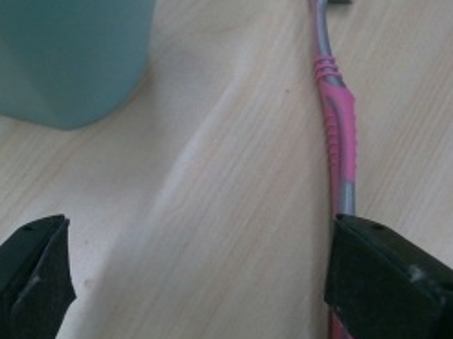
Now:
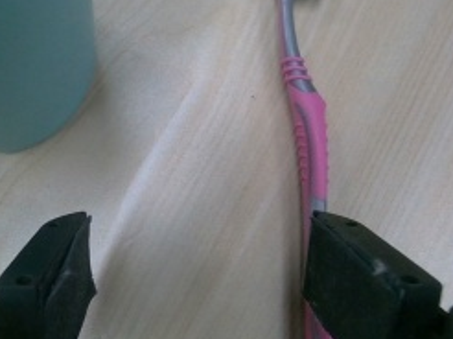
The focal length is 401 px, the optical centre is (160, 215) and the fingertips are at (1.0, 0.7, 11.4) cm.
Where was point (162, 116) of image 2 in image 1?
[205, 105]
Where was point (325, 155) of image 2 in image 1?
[353, 143]
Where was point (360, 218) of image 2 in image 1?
[383, 206]
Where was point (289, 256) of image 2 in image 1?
[318, 235]
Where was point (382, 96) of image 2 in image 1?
[404, 96]
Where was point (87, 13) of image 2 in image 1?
[149, 0]
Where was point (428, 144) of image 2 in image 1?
[446, 140]
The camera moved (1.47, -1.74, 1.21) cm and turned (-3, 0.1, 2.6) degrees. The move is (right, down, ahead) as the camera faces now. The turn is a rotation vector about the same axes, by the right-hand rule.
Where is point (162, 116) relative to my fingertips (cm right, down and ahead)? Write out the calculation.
Match in image 1: (205, 105)
Lens distortion: small
With the camera's turn undone = (205, 105) rotated by (3, -0.1, -2.6) degrees = (199, 80)
Disparity in x = 199 - 162 = 37 px
Pixels from centre = 199 - 160 = 39 px
Depth = (focal length * move right - pixels from centre * move ahead) / disparity = (401 * 1.47 - 39 * 1.21) / 37 = (589.47 - 47.19) / 37 = 542.28 / 37 = 14.7 cm
Right of the camera = (x - centre x) * depth / focal length = (162 - 160) * 14.7 / 401 = 0.1 cm
Down from the camera = (y - centre y) * depth / focal length = (116 - 215) * 14.7 / 401 = -3.6 cm
From the fingertips = (right, down, depth) - fingertips = (0.1, -3.6, 14.7) - (1.0, 0.7, 11.4) = (-0.9, -4.3, 3.3) cm
Between the fingers? no
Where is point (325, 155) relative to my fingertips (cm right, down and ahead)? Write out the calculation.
Match in image 1: (353, 143)
Lens distortion: small
With the camera's turn undone = (353, 143) rotated by (3, -0.1, -2.6) degrees = (350, 112)
Disparity in y = 112 - 155 = -43 px
Pixels from centre = 112 - 215 = -103 px
Depth = (focal length * move down - pixels from centre * move ahead) / disparity = (401 * (-1.74) - (-103) * 1.21) / (-43) = (-697.74 - (-124.63)) / (-43) = -573.11 / (-43) = 13.3 cm
Right of the camera = (x - centre x) * depth / focal length = (325 - 160) * 13.3 / 401 = 5.5 cm
Down from the camera = (y - centre y) * depth / focal length = (155 - 215) * 13.3 / 401 = -2.0 cm
From the fingertips = (right, down, depth) - fingertips = (5.5, -2.0, 13.3) - (1.0, 0.7, 11.4) = (4.5, -2.7, 1.9) cm
Between the fingers? no
